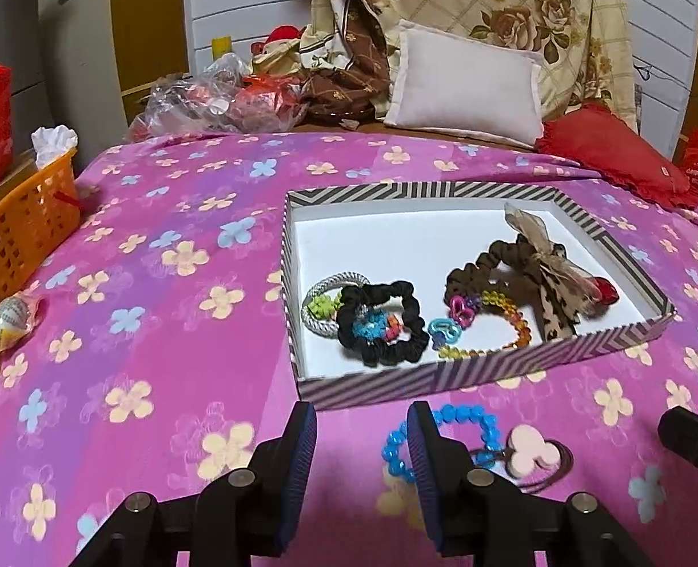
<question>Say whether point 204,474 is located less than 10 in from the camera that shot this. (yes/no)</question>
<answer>yes</answer>
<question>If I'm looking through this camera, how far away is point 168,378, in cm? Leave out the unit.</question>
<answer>22.0</answer>
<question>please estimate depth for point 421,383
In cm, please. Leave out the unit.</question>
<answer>19.3</answer>
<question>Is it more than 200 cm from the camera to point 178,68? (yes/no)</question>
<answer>no</answer>
